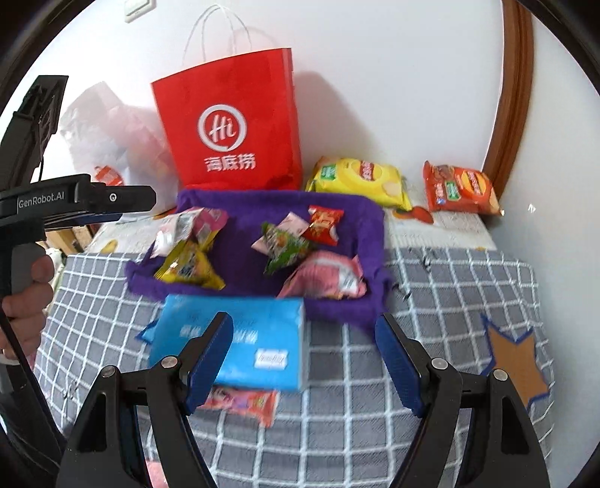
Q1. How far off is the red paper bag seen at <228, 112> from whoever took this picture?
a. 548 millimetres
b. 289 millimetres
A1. b

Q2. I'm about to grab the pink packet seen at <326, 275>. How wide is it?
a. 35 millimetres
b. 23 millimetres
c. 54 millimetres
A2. c

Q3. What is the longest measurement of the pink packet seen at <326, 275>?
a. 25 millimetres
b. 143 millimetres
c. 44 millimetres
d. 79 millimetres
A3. d

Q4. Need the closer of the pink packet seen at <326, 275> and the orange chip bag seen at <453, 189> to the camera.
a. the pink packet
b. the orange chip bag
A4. a

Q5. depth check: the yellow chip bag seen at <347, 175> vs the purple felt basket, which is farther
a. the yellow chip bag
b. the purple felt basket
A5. a

